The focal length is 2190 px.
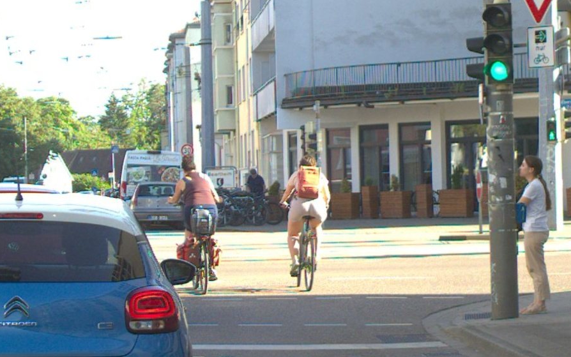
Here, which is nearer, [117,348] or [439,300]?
[117,348]

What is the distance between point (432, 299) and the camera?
2681 cm

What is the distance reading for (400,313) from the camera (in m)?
24.5

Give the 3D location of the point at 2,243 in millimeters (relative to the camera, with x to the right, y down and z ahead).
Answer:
(-1324, 300, 10197)

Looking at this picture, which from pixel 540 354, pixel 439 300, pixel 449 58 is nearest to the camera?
pixel 540 354

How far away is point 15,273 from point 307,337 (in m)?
11.3

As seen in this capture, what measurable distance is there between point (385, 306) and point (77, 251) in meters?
15.4

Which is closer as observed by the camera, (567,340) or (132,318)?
(132,318)

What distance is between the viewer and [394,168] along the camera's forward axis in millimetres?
72838

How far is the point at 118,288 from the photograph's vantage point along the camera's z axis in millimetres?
10110

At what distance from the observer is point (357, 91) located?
7260cm

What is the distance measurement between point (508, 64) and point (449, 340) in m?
52.4

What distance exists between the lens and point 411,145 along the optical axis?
71031 mm

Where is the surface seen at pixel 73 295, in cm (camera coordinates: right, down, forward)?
(-98, 54, 1007)

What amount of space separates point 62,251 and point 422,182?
6095 centimetres

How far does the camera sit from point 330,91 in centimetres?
7274

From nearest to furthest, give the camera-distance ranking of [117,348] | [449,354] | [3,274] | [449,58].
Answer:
[117,348] < [3,274] < [449,354] < [449,58]

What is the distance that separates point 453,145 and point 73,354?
5955 cm

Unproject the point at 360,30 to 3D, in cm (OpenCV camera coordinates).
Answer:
(248, -489, 7269)

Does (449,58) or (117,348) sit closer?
(117,348)

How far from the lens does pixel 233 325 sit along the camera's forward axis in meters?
22.7

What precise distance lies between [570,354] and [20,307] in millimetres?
8216

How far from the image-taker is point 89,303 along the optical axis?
33.1ft
